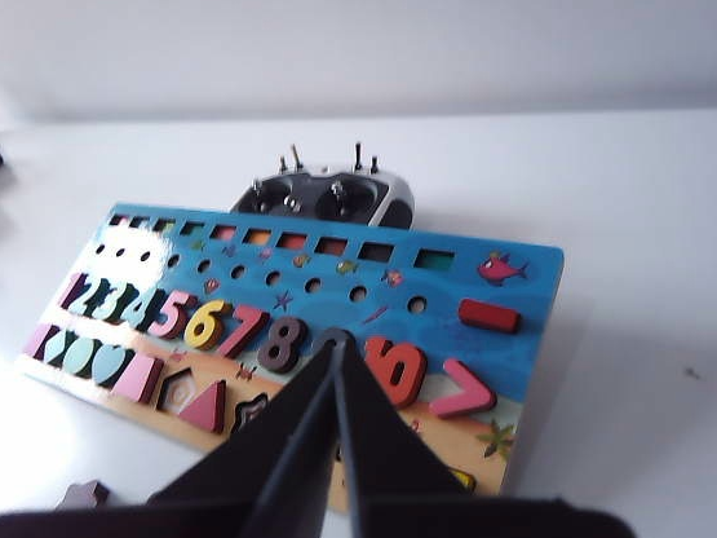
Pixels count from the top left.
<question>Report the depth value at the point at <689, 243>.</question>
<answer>41.6 centimeters.</answer>
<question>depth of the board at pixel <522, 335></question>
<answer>33.5 centimeters.</answer>
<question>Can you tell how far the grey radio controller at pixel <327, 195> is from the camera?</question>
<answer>46.1 centimeters.</answer>
